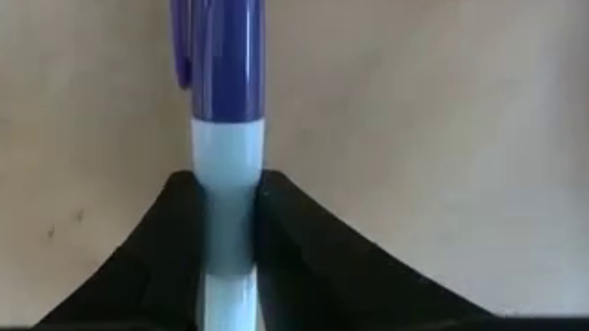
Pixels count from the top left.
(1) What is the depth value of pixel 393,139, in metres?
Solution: Pixel 393,139 sits 0.120 metres from the camera.
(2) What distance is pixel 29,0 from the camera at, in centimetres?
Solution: Pixel 29,0 has a depth from the camera of 9.9 centimetres.
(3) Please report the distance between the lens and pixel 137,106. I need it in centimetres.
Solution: The z-distance from the camera to pixel 137,106 is 10.8 centimetres.
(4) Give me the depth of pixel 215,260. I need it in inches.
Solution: Seen from the camera, pixel 215,260 lies at a depth of 4.0 inches.
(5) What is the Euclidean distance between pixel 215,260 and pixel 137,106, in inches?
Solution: Pixel 215,260 and pixel 137,106 sit about 1.3 inches from each other.
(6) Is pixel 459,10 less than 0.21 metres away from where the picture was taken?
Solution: yes
